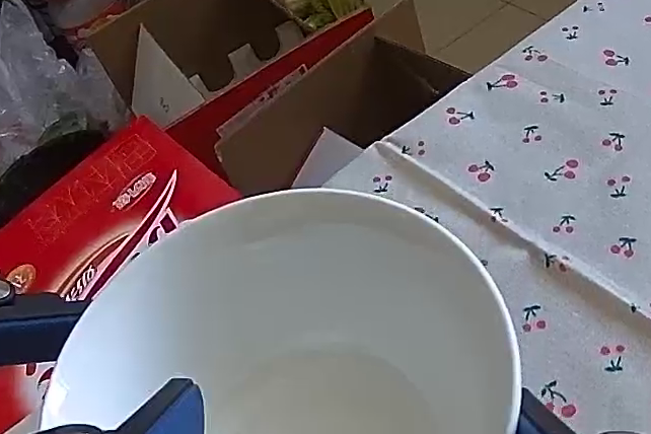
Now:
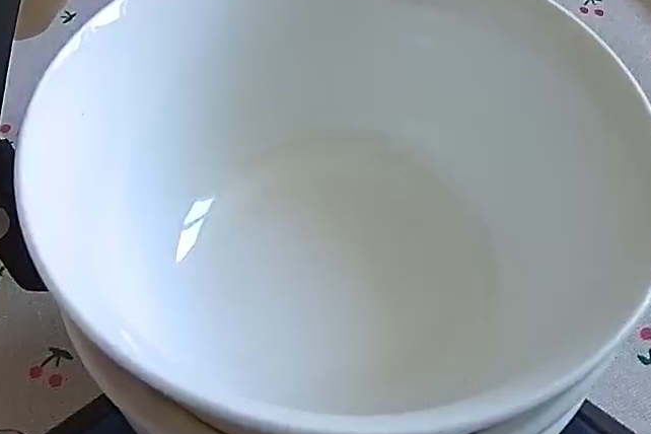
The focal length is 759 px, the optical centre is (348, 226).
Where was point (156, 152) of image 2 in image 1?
out of view
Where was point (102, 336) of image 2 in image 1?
out of view
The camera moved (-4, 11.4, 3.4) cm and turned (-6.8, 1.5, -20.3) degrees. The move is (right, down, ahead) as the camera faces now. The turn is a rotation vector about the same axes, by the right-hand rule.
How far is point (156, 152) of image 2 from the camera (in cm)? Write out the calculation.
Same point in image 1: out of view, so can't triangulate
Estimated depth ≈ 13.7 cm
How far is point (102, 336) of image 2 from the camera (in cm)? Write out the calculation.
Same point in image 1: out of view, so can't triangulate
Estimated depth ≈ 9.0 cm
